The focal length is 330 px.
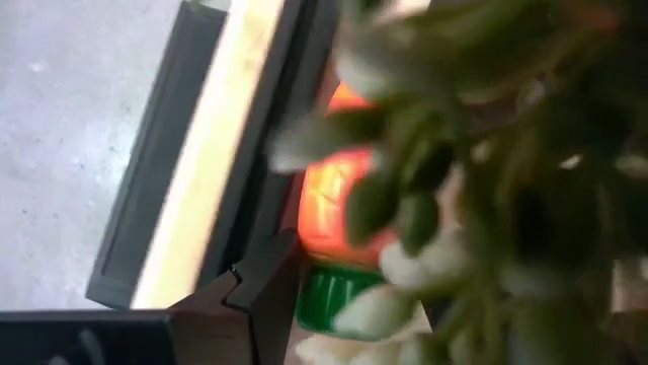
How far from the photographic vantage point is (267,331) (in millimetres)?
69

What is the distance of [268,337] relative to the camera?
0.070 metres

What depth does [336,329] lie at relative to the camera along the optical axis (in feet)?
0.280

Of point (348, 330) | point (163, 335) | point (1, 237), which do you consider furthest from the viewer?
point (1, 237)

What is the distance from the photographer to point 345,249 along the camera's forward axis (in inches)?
3.39

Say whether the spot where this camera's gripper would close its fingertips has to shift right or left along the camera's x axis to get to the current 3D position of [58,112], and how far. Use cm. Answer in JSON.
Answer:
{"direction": "left", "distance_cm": 61.7}

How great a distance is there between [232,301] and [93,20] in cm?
95.6

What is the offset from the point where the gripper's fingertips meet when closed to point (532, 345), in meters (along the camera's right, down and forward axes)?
(0.023, 0.007, -0.056)

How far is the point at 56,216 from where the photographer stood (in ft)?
2.299

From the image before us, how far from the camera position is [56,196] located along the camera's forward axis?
2.313ft

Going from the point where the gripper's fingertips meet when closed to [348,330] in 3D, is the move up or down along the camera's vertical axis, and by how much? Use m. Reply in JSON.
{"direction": "down", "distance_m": 0.018}

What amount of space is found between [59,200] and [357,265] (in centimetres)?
85.3

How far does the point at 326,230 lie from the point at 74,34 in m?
0.954

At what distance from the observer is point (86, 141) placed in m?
0.721

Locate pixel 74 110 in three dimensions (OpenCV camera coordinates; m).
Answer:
(-0.570, -0.170, 0.733)

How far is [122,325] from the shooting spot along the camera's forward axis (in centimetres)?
3.6

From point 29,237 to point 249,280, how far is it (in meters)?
0.885

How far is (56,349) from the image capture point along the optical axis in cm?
3.7

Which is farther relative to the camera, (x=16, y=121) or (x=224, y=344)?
(x=16, y=121)

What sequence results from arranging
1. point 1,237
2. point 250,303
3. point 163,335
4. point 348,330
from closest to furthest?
point 163,335 → point 250,303 → point 348,330 → point 1,237

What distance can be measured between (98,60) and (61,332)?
915mm

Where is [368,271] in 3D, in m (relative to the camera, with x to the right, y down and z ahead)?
(0.011, 0.023, 0.087)

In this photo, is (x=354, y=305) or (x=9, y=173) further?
(x=9, y=173)

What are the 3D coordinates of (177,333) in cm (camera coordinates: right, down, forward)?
(-1.7, 1.6, 3.6)

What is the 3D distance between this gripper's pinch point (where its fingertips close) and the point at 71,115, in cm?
87.2

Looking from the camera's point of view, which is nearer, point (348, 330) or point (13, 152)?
point (348, 330)
